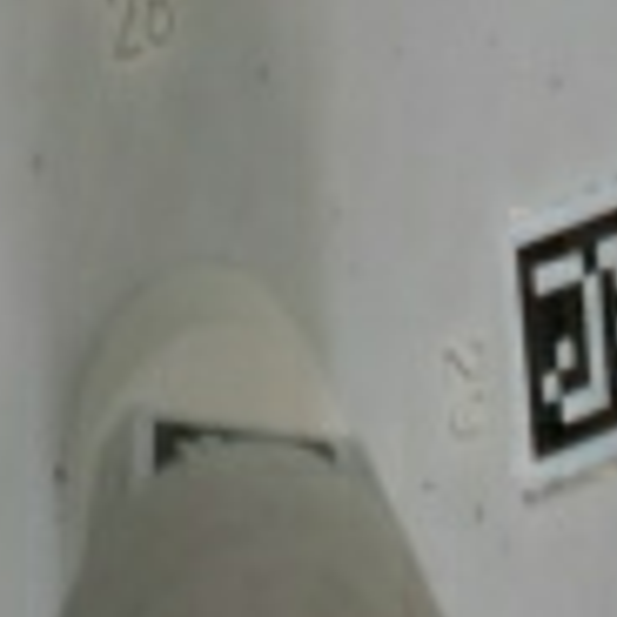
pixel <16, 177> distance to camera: 15.1 cm.
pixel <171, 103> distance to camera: 15.5 cm.
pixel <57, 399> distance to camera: 15.6 cm.
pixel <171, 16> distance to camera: 15.4 cm.
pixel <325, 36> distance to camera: 15.9 cm.
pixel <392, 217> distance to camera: 16.4 cm.
